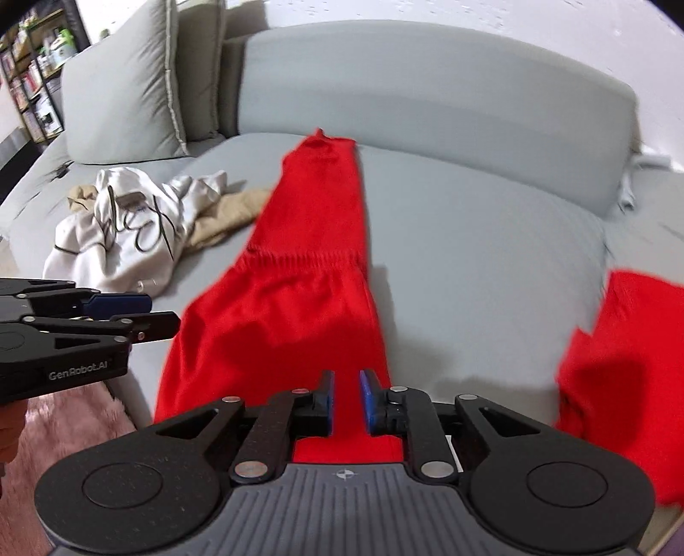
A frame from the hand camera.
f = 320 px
between the spot at 210,300 and the spot at 160,156 which is further from camera spot at 160,156
between the spot at 240,217 and the spot at 129,267 which is further from camera spot at 240,217
between the spot at 463,268 and the spot at 219,129 which is further from camera spot at 219,129
How far does the camera sit from the spot at 531,364, in m? Round it. Number only. 0.27
Judging from the image, how far is the spot at 160,156 from the spot at 129,267, in m? Round it. Number only. 0.49
What's the length of the vector from the spot at 219,129 to the spot at 463,268, in m? Round it. Number only. 0.73
Using depth, how far is the spot at 210,300 from the spot at 531,364, in m? Round it. Number only. 0.33
